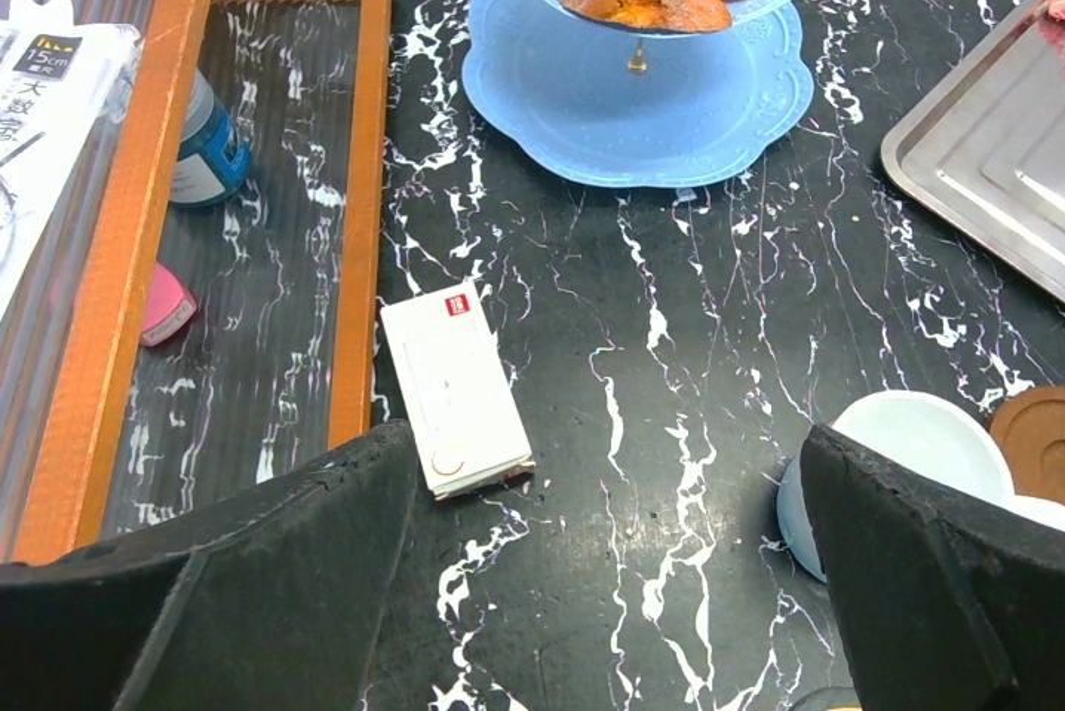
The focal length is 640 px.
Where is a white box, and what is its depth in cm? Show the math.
Pixel: (451, 377)
Edge pixels: (406, 405), (504, 375)
Span in the image = sqrt((504 - 406)^2 + (405 - 375)^2) = 102 px
True span ≈ 5.4 cm
Distance = focal length * true span / span in the image = 640 * 5.4 / 102 = 33.9 cm
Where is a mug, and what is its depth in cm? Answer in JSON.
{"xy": [909, 425], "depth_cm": 29.8}
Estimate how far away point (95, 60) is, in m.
0.266
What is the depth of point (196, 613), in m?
0.069
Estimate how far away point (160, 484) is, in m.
0.348
